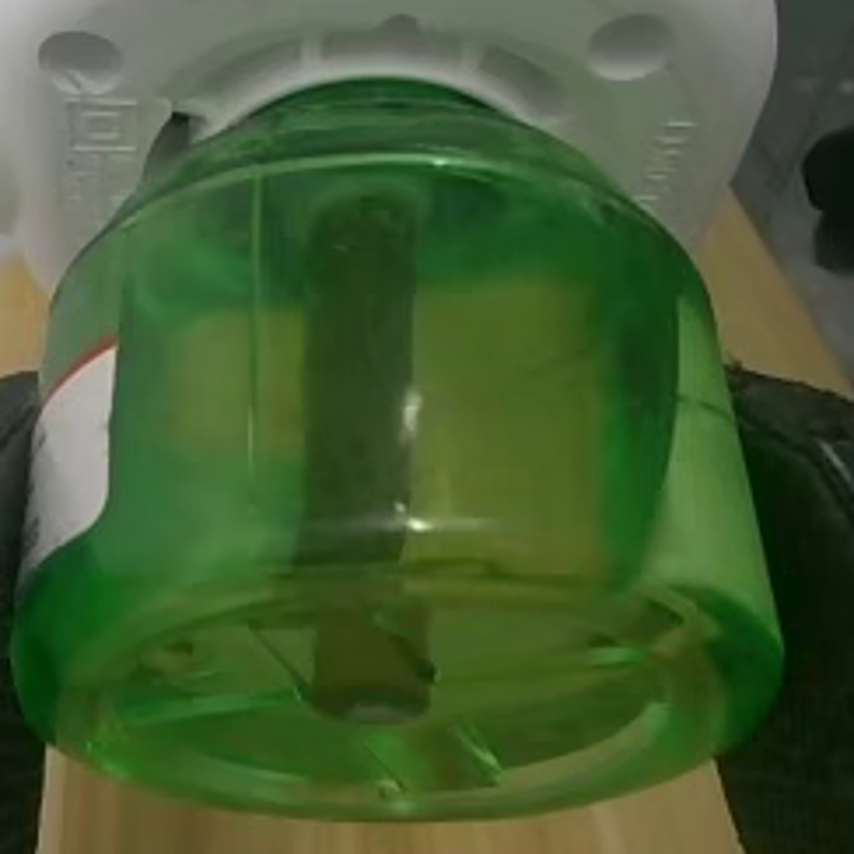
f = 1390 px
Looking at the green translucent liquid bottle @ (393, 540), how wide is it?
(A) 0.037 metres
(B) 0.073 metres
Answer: (A) 0.037 metres
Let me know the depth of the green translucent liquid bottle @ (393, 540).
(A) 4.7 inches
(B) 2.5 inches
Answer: (B) 2.5 inches
